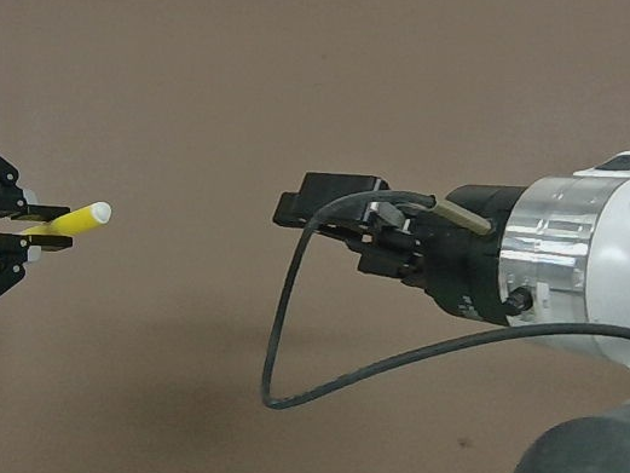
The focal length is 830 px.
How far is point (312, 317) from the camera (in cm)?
86.5
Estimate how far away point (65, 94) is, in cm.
89.7
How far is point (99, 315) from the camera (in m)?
0.863
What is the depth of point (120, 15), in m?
0.919
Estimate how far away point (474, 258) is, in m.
0.423
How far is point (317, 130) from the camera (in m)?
0.896
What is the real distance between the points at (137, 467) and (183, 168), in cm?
31.2
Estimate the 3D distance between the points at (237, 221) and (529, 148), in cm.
32.3
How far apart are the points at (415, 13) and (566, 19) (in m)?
0.169
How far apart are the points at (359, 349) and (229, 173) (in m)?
0.231
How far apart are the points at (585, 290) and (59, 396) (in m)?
0.637
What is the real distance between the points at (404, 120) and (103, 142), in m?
0.326
